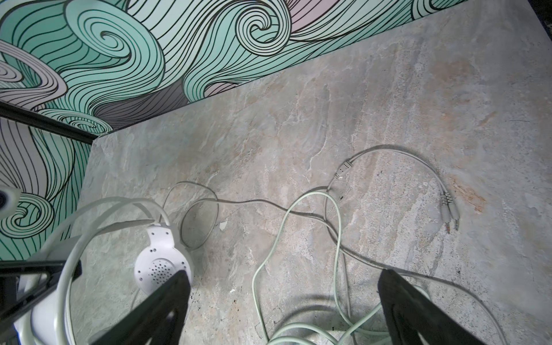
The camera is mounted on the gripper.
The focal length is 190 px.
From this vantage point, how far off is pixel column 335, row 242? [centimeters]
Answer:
30.9 cm
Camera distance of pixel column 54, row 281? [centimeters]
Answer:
18.4 cm
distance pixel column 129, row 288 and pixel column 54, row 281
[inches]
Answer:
13.3 in
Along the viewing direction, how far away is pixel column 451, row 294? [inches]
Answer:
9.8 in
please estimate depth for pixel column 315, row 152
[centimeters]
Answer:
36.4 cm
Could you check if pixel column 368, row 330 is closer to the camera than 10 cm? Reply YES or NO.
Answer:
NO
